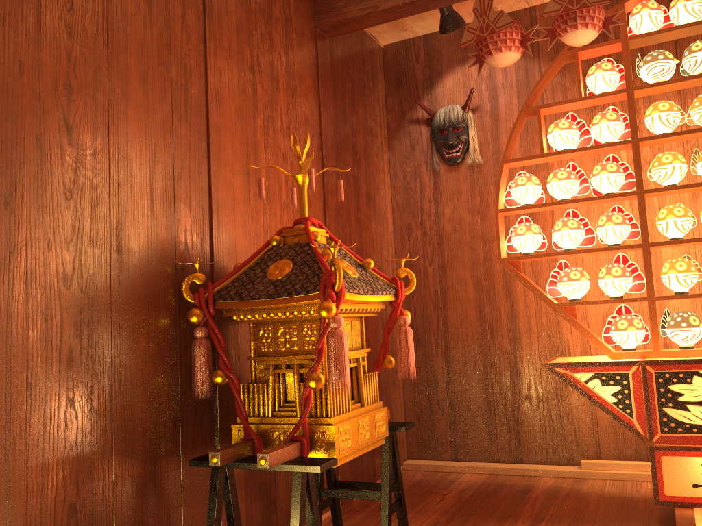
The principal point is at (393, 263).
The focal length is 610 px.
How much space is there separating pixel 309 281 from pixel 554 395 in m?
1.86

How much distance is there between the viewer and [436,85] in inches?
141

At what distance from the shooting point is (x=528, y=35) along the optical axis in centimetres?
250

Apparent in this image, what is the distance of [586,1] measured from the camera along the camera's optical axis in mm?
2352

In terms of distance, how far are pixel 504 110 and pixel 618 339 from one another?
1507 mm

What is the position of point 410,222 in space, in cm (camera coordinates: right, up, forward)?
(10, 24, 359)

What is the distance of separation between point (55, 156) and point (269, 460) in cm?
99

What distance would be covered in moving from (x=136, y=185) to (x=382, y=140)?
1976 millimetres

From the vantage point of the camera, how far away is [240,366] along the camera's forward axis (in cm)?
221

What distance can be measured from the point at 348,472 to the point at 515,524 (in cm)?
82

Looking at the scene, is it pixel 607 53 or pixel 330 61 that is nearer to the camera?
pixel 607 53

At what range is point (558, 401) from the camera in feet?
10.4

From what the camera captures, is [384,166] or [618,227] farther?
[384,166]

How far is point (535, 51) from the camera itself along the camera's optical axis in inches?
132

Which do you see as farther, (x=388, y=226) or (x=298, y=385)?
(x=388, y=226)

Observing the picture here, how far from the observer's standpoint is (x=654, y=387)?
91.3 inches

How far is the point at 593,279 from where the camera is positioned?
124 inches

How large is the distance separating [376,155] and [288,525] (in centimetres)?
203

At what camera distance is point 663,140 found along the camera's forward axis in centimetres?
252

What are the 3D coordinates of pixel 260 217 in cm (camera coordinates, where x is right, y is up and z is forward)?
(-53, 18, 241)

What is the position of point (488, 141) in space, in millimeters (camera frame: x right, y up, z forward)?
(538, 689, 3431)

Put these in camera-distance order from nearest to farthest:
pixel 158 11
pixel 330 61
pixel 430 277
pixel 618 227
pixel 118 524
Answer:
pixel 118 524, pixel 158 11, pixel 618 227, pixel 330 61, pixel 430 277

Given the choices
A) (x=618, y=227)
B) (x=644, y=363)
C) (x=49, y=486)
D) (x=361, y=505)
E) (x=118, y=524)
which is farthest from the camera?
(x=361, y=505)
